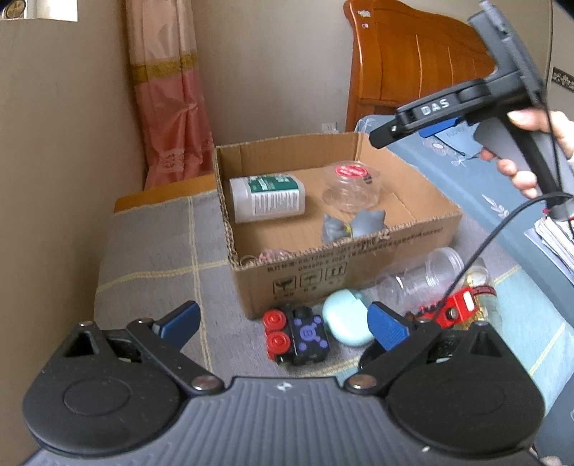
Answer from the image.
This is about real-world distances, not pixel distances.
[request] Any idea how far the point at <471, 137> is from the point at <192, 157>?
[reply] 110.4cm.
[request] Locate a grey checked cloth and estimate the distance from the camera (cm).
[reply] <150, 258>, 29.7cm
[request] Along the viewing direction, how far away is the point at <281, 202>?
[reply] 30.0cm.
